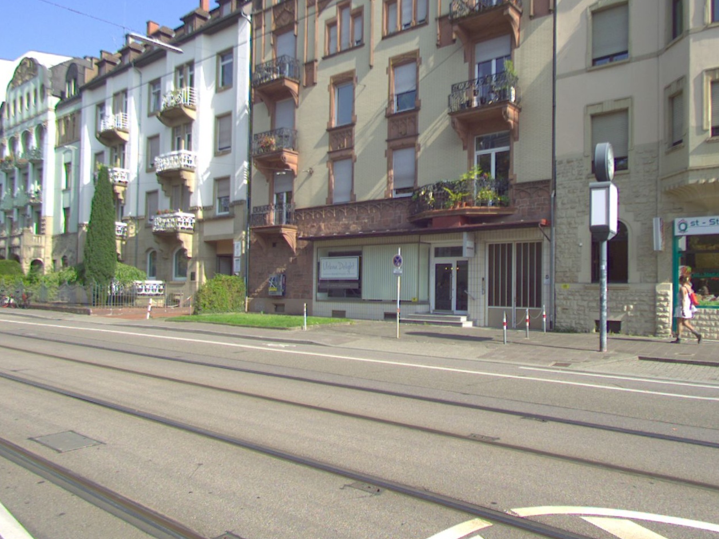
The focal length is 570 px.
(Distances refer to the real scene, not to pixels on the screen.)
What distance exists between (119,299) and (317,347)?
69.0ft

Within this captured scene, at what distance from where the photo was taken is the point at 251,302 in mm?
29545

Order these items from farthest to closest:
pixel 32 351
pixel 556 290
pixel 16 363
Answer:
pixel 556 290 → pixel 32 351 → pixel 16 363

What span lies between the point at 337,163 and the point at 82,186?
2516 centimetres

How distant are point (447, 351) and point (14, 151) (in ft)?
169

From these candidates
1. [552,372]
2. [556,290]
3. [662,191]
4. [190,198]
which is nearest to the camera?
[552,372]

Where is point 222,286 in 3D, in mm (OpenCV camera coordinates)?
(-6757, 794, 28304)

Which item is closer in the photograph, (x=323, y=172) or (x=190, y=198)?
(x=323, y=172)

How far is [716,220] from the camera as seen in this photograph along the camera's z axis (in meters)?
16.0

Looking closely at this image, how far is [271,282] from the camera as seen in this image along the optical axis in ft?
92.2

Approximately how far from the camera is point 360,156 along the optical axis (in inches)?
988

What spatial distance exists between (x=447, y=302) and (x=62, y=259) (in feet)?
110

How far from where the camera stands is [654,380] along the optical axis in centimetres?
1101

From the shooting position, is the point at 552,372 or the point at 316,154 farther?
the point at 316,154

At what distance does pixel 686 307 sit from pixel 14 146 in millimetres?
55693

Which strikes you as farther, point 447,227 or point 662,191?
point 447,227

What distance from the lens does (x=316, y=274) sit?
87.0 ft

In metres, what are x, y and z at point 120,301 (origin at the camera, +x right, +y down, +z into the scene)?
(-13.83, 1.81, 33.37)

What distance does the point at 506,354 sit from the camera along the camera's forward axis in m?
14.5

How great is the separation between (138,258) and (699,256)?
31643 millimetres

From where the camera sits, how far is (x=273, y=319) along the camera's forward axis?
23.4m

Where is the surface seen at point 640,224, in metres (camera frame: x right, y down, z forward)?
(8.72, -1.36, 17.54)

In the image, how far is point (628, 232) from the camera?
58.3 ft
